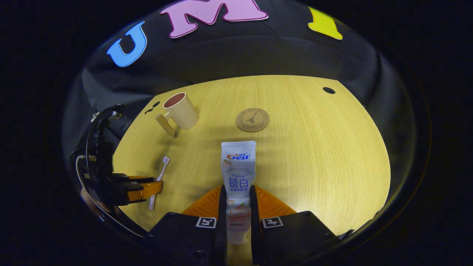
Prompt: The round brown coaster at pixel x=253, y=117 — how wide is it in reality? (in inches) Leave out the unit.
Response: 4

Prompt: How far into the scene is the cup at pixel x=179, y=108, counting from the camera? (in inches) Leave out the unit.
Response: 11

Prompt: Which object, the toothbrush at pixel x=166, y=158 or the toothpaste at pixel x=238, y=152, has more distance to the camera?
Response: toothbrush

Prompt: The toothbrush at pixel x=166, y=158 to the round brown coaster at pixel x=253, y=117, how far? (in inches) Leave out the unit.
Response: 11

